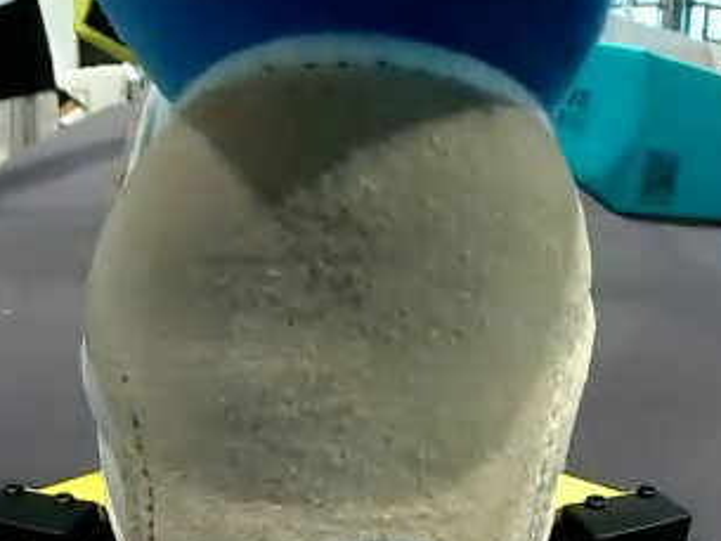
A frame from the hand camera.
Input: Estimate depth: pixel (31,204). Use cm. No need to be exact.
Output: Pixel (31,204) sits about 35 cm away.
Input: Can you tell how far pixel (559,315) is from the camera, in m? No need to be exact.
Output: 0.06 m, roughly.
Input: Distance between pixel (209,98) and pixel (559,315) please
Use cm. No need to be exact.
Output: I'd say 5 cm.
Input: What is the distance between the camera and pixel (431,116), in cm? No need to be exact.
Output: That's 5 cm.
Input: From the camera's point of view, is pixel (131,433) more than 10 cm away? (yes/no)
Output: No.
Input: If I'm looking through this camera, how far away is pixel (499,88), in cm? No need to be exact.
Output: Around 5 cm.
